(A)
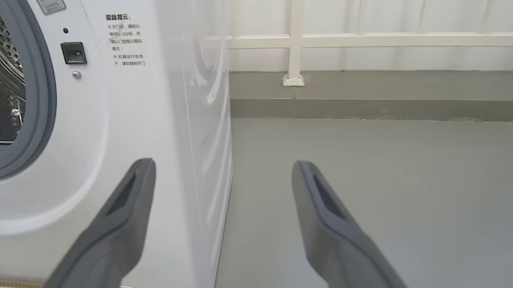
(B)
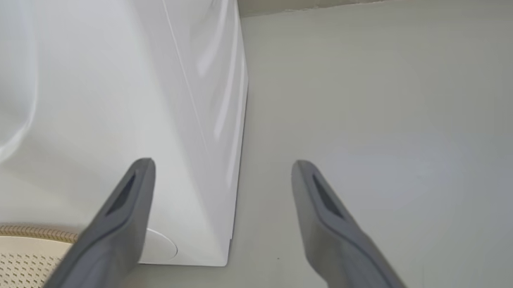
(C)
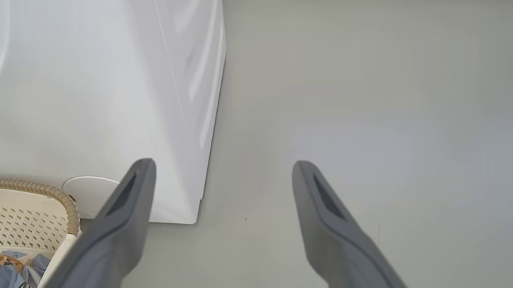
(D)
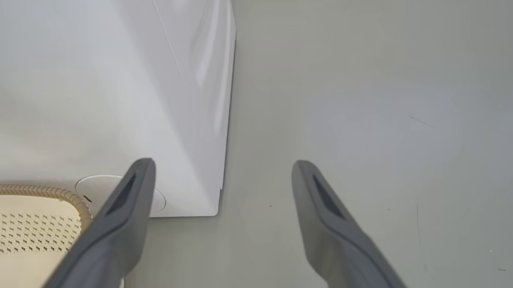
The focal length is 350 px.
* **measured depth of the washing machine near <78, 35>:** 8 inches
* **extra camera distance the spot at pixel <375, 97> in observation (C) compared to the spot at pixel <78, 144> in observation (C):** 12 inches
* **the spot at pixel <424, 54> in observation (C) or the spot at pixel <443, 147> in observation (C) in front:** the spot at pixel <443, 147> in observation (C)
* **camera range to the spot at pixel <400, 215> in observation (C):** 19 inches
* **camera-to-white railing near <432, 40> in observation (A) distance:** 43 inches
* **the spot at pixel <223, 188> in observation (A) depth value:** 28 inches
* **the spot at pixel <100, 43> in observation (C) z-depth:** 9 inches
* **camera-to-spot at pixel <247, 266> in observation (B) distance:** 19 inches
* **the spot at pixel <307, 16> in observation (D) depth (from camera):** 27 inches
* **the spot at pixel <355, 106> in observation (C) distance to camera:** 24 inches
